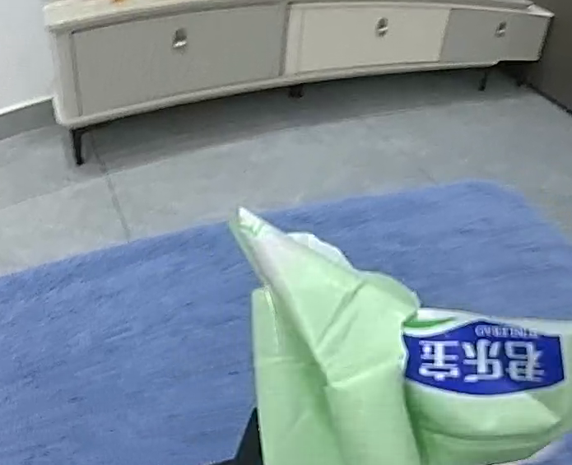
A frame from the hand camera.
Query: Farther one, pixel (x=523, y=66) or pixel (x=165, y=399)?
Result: Pixel (x=523, y=66).
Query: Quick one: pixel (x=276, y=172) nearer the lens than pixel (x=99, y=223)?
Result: No.
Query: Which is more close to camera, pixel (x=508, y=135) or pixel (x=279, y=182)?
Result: Pixel (x=279, y=182).
